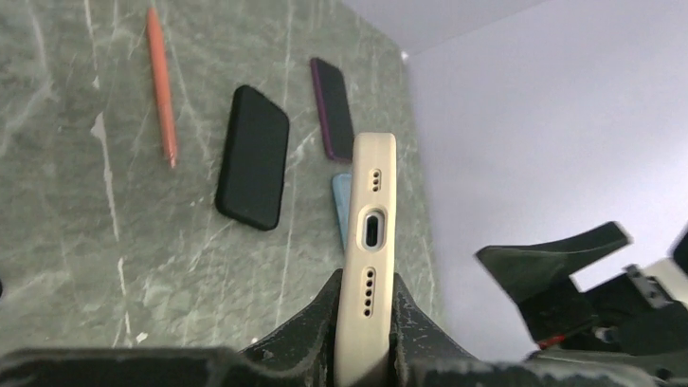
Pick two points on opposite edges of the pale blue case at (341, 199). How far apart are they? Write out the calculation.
True size ≈ 9.4 cm
Endpoints: (341, 174), (341, 240)
Size in the image = 240 - 174 = 66 px
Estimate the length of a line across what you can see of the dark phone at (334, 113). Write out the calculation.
True size ≈ 14.6 cm
Endpoints: (326, 62), (342, 161)
Size in the image = √((342 - 326)² + (161 - 62)²) = 100 px
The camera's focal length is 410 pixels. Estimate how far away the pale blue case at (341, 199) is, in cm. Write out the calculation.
Depth = focal length · true size / size in the image = 410 · 9.4 / 66 = 58.4 cm
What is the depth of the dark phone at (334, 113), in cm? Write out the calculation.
Depth = focal length · true size / size in the image = 410 · 14.6 / 100 = 59.9 cm
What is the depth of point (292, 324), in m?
0.093
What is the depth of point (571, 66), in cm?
75.0
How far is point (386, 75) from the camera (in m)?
0.771
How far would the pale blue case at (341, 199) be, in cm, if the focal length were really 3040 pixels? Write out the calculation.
Depth = focal length · true size / size in the image = 3040 · 9.4 / 66 = 433.0 cm
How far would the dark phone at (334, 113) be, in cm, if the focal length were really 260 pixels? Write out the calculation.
Depth = focal length · true size / size in the image = 260 · 14.6 / 100 = 38.0 cm
